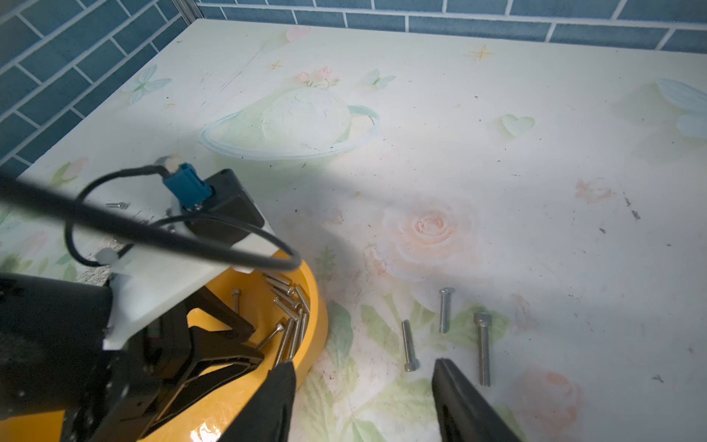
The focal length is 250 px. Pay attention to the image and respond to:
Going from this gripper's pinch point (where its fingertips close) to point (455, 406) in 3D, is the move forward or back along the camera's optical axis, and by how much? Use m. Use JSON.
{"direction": "back", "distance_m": 0.022}

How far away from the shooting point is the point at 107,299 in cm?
11.3

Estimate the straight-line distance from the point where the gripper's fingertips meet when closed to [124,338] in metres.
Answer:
0.11

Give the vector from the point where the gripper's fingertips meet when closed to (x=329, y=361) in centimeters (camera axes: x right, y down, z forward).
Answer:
(-2.4, 5.4, 11.6)

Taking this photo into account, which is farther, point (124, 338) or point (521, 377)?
point (521, 377)

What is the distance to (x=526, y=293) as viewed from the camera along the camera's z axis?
0.687ft

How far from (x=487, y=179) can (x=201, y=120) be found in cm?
44.5

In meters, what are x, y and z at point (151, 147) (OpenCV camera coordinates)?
(-0.337, -0.125, 0.405)

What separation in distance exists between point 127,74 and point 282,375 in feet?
2.51

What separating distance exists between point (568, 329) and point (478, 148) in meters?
0.19

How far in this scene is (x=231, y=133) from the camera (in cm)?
38.2

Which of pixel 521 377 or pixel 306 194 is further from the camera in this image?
pixel 306 194

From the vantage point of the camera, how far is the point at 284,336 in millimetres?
221

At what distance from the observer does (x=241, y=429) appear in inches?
2.47

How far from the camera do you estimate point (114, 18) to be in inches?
19.79

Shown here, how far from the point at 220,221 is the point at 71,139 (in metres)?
0.59

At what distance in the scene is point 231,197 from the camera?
0.13 metres

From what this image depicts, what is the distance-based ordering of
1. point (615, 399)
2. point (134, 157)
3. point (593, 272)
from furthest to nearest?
point (134, 157), point (593, 272), point (615, 399)

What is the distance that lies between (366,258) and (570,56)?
370 mm

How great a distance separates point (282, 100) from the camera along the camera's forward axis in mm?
398

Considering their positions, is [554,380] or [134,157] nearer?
[554,380]

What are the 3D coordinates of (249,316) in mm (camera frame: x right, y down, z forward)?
(-103, 78, 238)

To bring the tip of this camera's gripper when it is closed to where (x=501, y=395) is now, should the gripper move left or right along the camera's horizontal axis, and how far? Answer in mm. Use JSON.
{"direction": "right", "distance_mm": 105}

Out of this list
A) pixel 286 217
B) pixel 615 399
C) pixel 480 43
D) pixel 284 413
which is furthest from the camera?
pixel 480 43

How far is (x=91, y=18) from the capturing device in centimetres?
47.7

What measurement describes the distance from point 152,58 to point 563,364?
84.7 cm

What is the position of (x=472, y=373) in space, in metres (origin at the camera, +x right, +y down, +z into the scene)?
(0.089, 0.103, 0.191)
